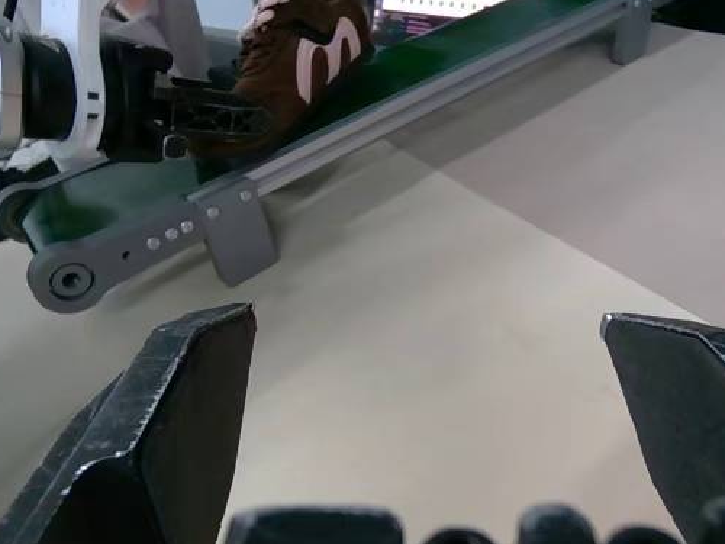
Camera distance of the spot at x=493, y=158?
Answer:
About 19.1 in.
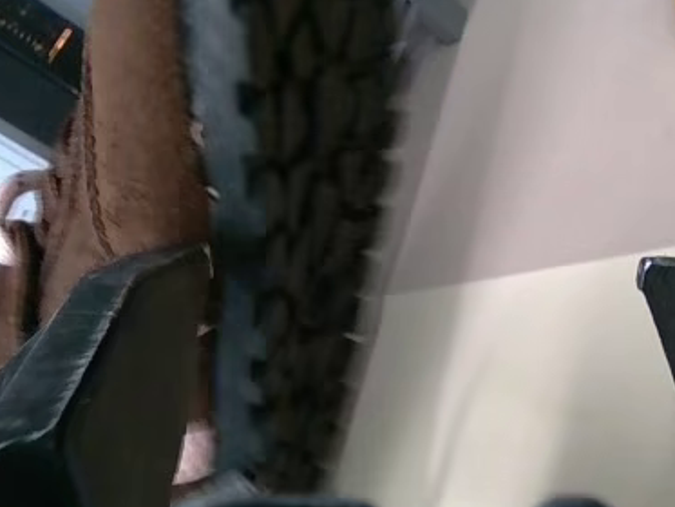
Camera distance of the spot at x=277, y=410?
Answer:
About 5.1 in.
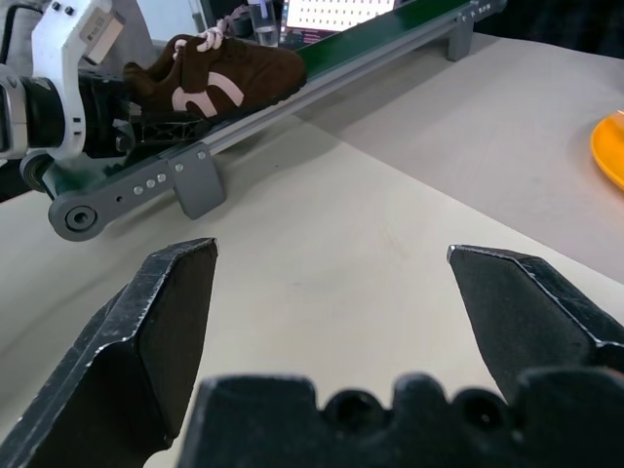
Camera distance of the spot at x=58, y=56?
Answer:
About 10.3 in.
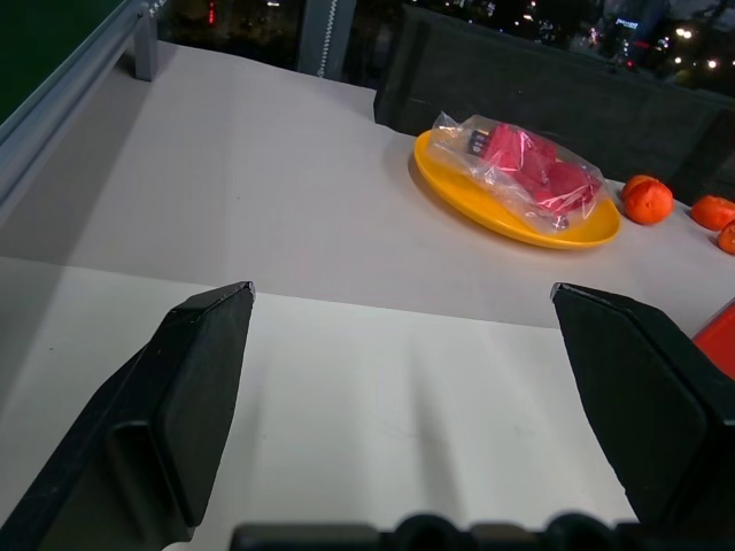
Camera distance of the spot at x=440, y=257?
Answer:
About 12.8 in.
